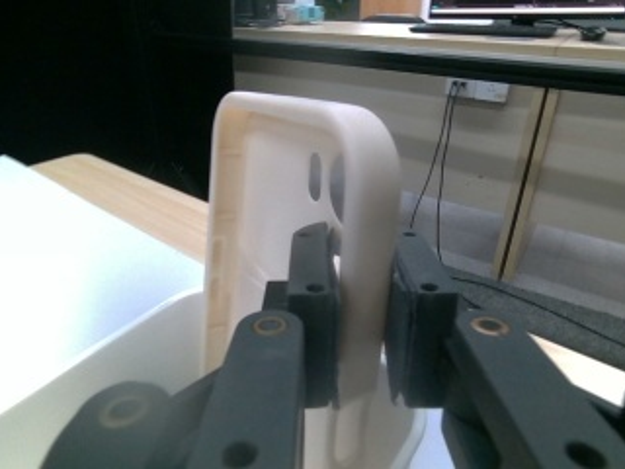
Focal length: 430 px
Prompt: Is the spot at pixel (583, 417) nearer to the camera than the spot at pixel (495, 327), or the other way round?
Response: The spot at pixel (583, 417)

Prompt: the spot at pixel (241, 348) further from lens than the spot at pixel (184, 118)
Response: No

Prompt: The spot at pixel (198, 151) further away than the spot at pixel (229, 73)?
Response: Yes

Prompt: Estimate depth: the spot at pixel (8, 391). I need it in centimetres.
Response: Roughly 23.6cm

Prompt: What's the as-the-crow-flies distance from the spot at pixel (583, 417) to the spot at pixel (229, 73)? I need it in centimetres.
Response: Roughly 133.0cm

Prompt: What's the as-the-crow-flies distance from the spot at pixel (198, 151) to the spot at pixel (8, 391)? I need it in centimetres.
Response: Roughly 131.9cm

